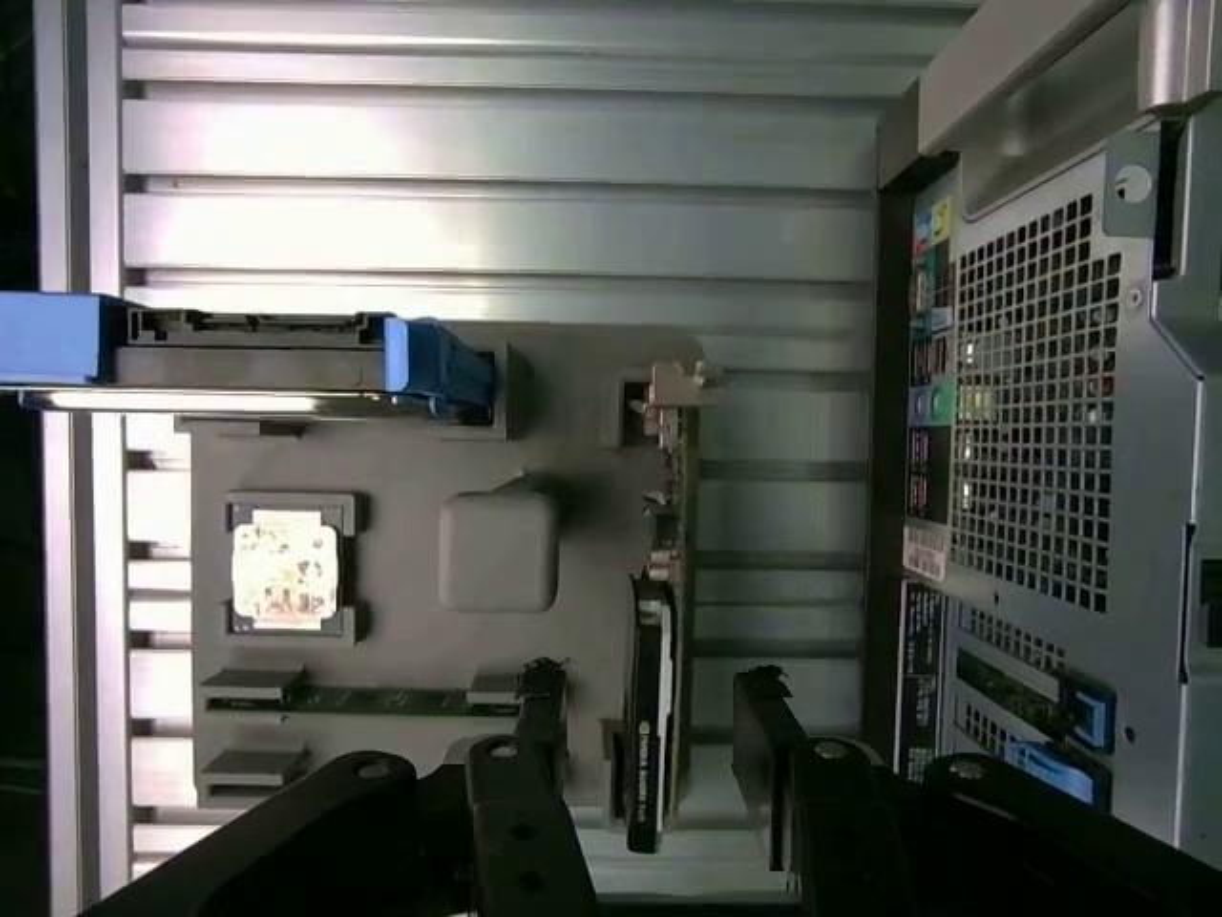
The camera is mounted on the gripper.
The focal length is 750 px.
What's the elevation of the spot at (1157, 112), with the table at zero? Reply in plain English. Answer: It's 15.3 cm up.
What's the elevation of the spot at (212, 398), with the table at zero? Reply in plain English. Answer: Its height is 15.4 cm.
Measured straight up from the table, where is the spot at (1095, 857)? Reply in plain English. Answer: It's 24.9 cm up.
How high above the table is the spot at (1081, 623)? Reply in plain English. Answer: Its height is 13.1 cm.
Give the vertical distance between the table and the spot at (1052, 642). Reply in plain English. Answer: It's 11.9 cm up.
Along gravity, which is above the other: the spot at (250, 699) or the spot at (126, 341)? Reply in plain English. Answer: The spot at (126, 341) is higher.
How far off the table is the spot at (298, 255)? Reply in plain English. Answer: It's 0.0 cm up.
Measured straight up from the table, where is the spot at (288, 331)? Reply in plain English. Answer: Its height is 15.5 cm.
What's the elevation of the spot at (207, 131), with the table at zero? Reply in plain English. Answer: Its height is 0.0 cm.
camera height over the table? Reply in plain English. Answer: It's 32.9 cm up.
